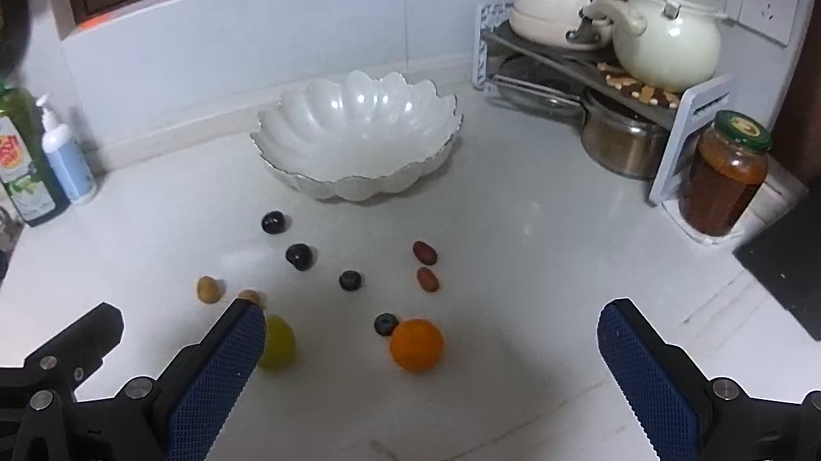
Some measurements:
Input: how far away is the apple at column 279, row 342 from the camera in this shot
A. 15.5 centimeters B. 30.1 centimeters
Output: B
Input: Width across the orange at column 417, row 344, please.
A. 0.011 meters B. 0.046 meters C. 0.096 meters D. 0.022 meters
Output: B
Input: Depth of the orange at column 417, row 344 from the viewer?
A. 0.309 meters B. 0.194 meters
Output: A
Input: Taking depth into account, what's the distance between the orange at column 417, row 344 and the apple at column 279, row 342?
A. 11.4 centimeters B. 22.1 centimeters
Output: A
